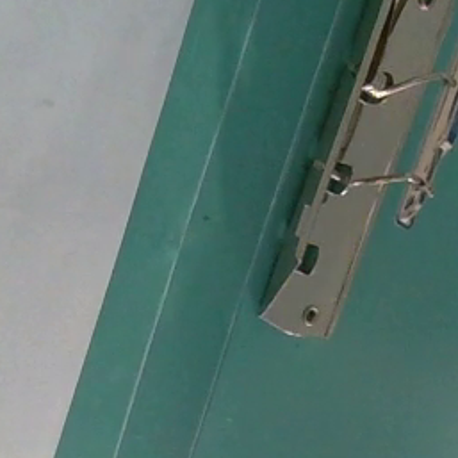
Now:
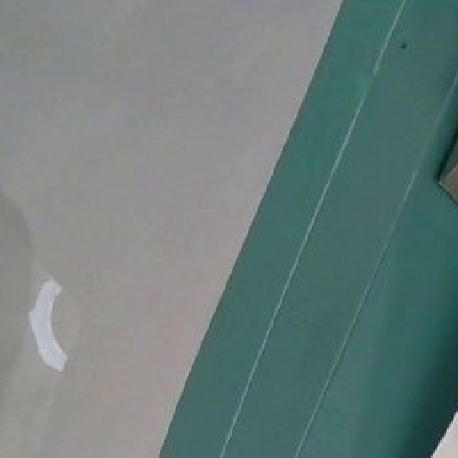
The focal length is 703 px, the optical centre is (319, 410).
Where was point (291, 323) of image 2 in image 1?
[134, 447]
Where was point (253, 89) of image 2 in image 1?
[64, 276]
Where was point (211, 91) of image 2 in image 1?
[24, 284]
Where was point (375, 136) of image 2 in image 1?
[189, 290]
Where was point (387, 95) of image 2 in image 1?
[196, 257]
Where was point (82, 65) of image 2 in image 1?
out of view
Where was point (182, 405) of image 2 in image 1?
out of view
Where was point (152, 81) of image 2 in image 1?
out of view
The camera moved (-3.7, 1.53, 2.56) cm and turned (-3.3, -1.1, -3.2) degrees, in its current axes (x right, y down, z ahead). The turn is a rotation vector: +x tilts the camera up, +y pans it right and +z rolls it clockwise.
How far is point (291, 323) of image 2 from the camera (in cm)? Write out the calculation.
Match in image 1: (134, 447)
Lens distortion: small
Corrected for the turn = (134, 447) rotated by (3.3, 1.1, 3.2) degrees = (148, 396)
Disparity in x = 148 - 291 = -143 px
Pixels from centre = 148 - 319 = -171 px
Depth = (focal length · move right - pixels from centre · move ahead) / disparity = (703 · (-3.7) - (-171) · 2.56) / (-143) = (-2601.1 - (-437.76)) / (-143) = -2163.34 / (-143) = 15.1 cm
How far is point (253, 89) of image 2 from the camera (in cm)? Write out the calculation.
Match in image 1: (64, 276)
Lens distortion: small
Corrected for the turn = (64, 276) rotated by (3.3, 1.1, 3.2) degrees = (85, 221)
Disparity in x = 85 - 253 = -168 px
Pixels from centre = 85 - 319 = -234 px
Depth = (focal length · move right - pixels from centre · move ahead) / disparity = (703 · (-3.7) - (-234) · 2.56) / (-168) = (-2601.1 - (-599.04)) / (-168) = -2002.06 / (-168) = 11.9 cm
